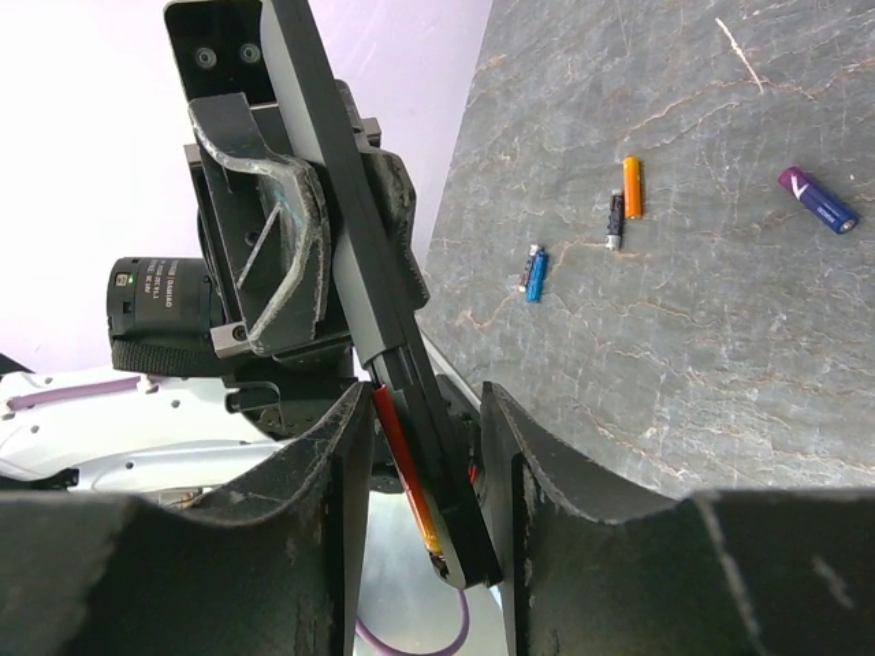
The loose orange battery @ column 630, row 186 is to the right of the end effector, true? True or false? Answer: true
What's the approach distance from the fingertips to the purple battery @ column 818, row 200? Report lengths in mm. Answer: 123 mm
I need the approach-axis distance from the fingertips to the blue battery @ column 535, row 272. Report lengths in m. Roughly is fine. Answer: 0.25 m
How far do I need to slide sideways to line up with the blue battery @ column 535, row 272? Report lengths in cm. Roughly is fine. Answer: 9 cm right
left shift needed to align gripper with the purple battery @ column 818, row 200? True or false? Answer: false
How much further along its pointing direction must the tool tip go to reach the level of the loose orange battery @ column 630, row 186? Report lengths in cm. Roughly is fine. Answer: 22 cm
